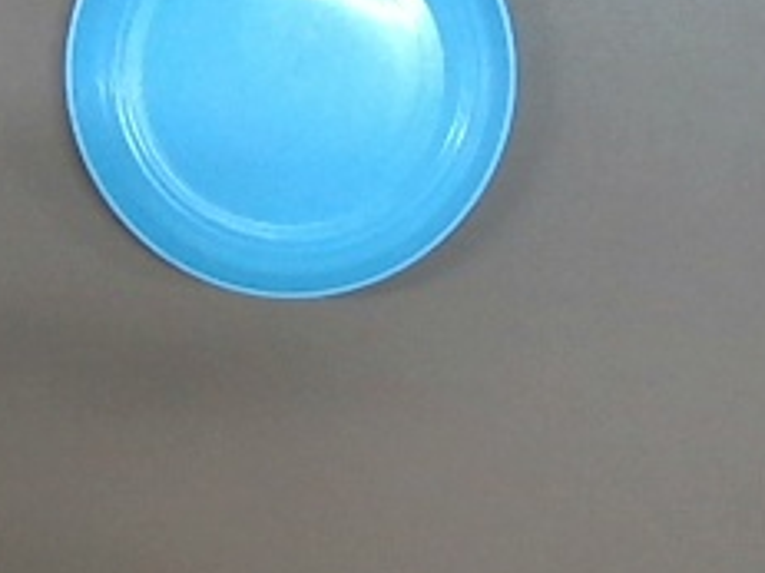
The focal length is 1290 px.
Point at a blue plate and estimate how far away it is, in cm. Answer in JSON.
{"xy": [293, 48], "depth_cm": 57.9}
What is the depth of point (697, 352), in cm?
60.4
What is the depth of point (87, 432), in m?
0.619
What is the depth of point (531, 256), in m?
0.597
